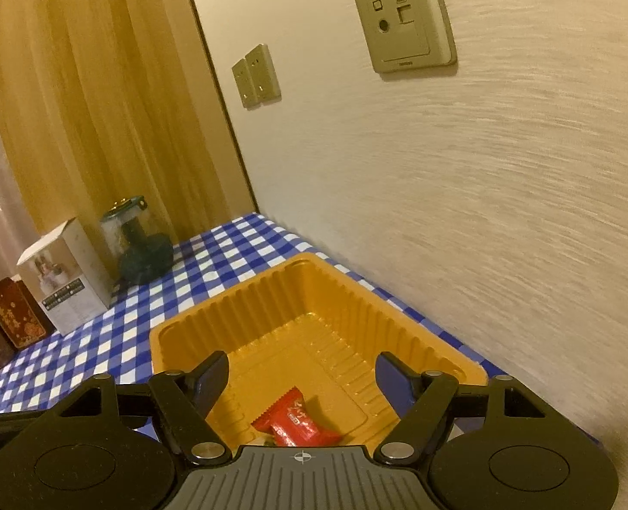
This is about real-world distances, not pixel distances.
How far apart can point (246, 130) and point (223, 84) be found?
0.423 feet

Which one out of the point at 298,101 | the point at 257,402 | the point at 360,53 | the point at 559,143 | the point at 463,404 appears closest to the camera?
the point at 463,404

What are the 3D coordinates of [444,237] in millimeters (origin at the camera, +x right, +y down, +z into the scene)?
(112, -16, 264)

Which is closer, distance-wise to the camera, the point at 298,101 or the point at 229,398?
the point at 229,398

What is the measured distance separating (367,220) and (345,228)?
0.061 meters

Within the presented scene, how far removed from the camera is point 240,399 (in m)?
0.295

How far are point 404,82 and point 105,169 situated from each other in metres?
0.623

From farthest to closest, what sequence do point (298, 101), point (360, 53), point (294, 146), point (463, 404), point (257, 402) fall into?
point (294, 146) → point (298, 101) → point (257, 402) → point (360, 53) → point (463, 404)

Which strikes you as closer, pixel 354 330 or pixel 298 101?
pixel 354 330

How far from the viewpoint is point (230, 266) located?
0.554 m

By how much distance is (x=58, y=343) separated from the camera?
0.479 metres

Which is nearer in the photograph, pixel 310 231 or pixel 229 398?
pixel 229 398

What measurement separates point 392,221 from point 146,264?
18.61 inches

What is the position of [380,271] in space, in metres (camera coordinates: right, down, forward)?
(0.081, 0.019, 0.387)

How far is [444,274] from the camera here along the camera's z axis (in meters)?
0.283

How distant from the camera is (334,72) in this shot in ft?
0.955

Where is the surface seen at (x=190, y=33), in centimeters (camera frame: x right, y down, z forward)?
(-26.6, -50.1, 56.0)

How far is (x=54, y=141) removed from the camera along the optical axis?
49.1 cm

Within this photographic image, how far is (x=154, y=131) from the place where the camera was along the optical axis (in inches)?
23.67

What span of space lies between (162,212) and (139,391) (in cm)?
67.1

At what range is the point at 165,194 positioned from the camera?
0.660 metres

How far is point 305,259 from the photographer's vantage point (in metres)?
0.376

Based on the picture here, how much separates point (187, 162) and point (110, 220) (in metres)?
0.223
